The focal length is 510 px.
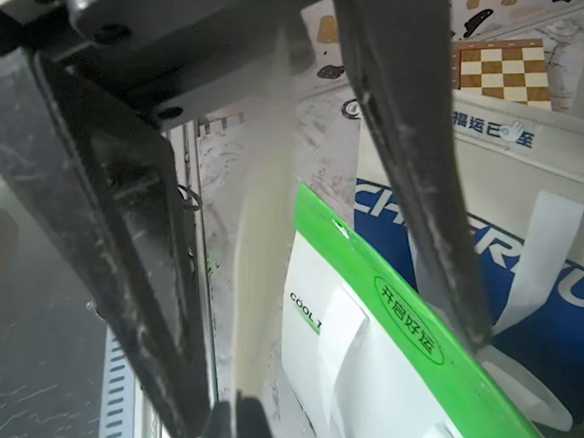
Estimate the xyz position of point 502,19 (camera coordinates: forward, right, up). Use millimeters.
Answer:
(846, 347, 313)

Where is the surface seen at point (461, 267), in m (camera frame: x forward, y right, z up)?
(0.092, 0.028, -0.007)

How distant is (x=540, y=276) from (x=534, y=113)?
0.332 ft

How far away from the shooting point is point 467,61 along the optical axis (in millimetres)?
708

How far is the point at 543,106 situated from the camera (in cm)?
63.4

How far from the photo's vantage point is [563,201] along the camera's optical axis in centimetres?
33.3

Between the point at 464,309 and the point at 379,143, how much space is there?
3.1 centimetres

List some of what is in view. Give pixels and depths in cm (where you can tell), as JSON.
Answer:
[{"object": "strip", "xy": [261, 237]}, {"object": "small checkered board", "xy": [501, 74], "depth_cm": 67.9}]

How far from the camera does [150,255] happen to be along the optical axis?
12.5 cm

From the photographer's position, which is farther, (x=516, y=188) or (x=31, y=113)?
(x=516, y=188)

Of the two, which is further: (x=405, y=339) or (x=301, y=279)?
(x=301, y=279)

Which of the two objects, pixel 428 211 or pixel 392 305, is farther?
pixel 392 305

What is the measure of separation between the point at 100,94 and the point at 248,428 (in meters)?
0.074

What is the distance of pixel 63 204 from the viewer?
9.0 cm

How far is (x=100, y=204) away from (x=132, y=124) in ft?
0.130

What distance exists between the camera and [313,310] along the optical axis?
34.9 cm

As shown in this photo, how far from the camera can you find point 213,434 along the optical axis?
0.087 m

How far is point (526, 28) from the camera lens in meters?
0.792
